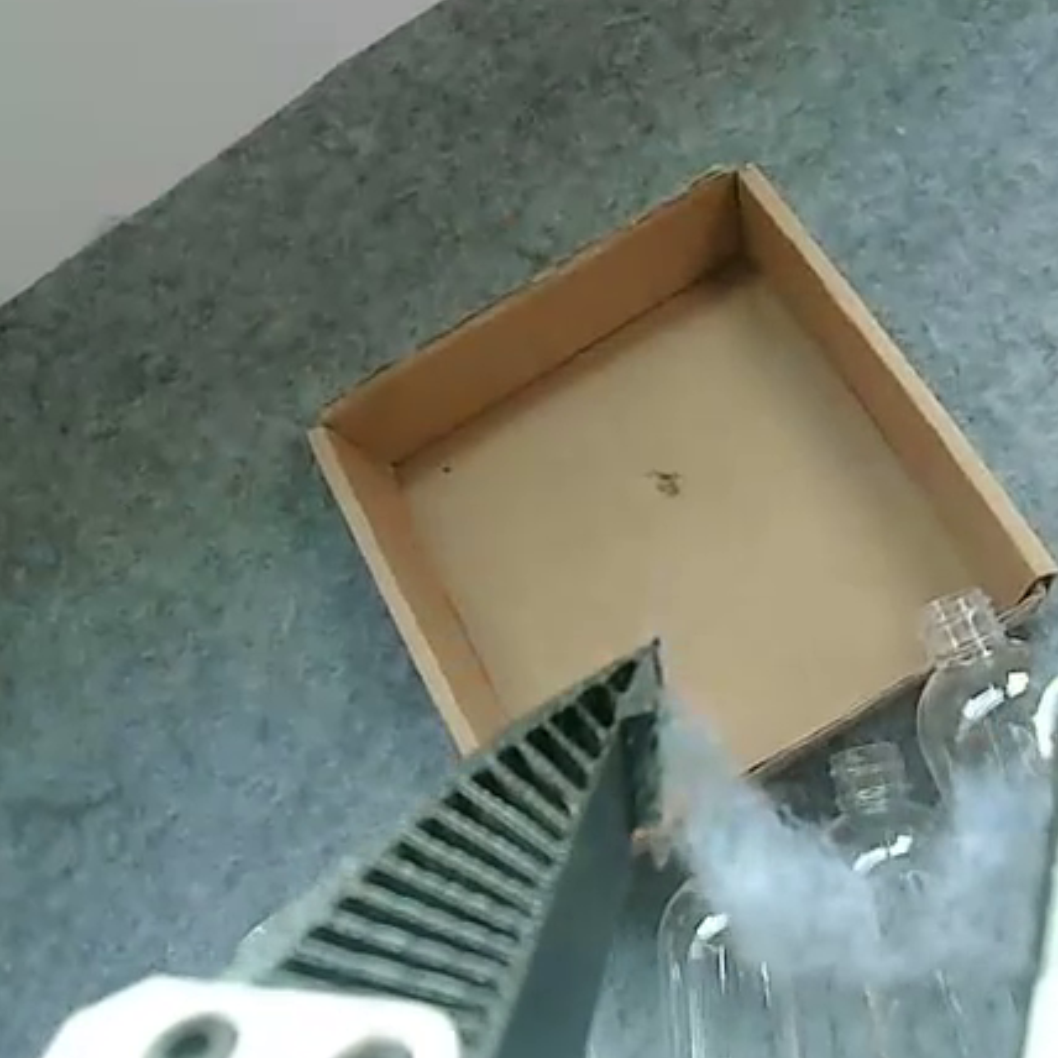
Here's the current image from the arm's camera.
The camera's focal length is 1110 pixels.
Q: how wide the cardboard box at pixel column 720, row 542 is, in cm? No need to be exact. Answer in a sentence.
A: The cardboard box at pixel column 720, row 542 measures 15 centimeters across.
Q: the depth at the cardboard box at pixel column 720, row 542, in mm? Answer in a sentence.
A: The range from the camera to the cardboard box at pixel column 720, row 542 is 335 millimeters.
